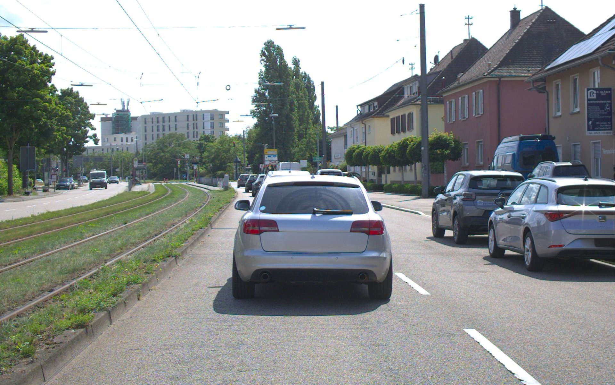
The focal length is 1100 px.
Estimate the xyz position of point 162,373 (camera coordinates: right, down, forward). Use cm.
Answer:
(-106, 137, 816)

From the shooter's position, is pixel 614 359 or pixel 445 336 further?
pixel 445 336

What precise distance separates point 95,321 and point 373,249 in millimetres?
3330

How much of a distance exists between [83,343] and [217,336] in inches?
60.4

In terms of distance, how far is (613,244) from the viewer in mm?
16163

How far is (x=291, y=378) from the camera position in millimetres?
8122

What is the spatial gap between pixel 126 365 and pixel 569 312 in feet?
18.2

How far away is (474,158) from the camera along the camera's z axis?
6919 centimetres

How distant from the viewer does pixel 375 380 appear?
803 cm

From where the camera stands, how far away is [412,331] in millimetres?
10529

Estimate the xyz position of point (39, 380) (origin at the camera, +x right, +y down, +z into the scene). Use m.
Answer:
(-1.81, 1.29, 7.46)

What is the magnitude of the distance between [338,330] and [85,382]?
335 cm

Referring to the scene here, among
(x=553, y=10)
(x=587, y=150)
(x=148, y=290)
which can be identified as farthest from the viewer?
(x=553, y=10)

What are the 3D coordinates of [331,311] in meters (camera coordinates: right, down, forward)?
(0.28, 1.33, 11.97)

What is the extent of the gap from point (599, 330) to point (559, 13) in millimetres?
57016

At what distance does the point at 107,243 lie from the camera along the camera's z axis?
22341 mm

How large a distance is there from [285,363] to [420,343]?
156cm

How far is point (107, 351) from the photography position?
30.4ft

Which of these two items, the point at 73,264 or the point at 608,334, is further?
the point at 73,264

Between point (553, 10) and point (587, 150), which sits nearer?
point (587, 150)

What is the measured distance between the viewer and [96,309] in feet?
34.5

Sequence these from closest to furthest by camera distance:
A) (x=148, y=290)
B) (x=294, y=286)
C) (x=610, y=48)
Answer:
(x=294, y=286)
(x=148, y=290)
(x=610, y=48)

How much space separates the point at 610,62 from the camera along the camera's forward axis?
133 ft
